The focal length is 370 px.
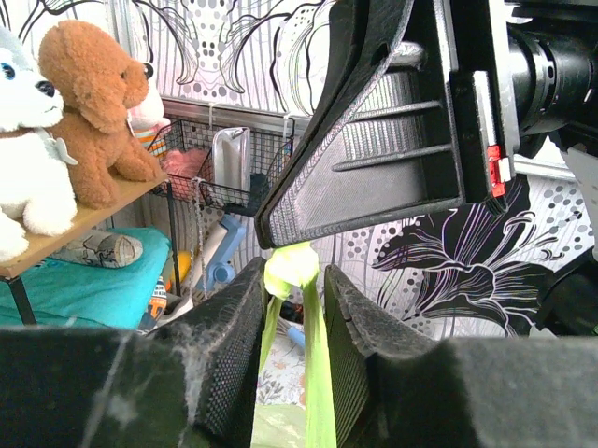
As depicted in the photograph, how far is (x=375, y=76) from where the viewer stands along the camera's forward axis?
123mm

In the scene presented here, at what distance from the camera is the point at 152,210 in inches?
33.07

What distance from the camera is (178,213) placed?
719 mm

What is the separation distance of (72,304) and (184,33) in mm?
524

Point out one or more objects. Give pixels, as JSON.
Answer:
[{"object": "green strip", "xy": [318, 373]}]

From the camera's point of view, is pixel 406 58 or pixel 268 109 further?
pixel 268 109

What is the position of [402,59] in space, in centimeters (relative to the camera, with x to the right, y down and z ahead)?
(3.7, -6.1, 12.8)

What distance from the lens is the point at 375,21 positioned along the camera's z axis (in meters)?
0.131

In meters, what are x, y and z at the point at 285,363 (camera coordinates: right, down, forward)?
(-0.028, 0.278, 0.755)

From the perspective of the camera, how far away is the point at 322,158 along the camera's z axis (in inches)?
5.04

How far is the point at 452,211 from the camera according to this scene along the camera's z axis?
689 mm

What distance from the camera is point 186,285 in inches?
29.29

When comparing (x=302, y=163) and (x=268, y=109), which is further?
(x=268, y=109)

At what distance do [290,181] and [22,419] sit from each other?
10.4cm

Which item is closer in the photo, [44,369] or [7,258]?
[44,369]

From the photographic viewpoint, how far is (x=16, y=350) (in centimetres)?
3.3

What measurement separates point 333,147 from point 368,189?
0.067 ft

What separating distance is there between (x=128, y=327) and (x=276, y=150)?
1.336 ft
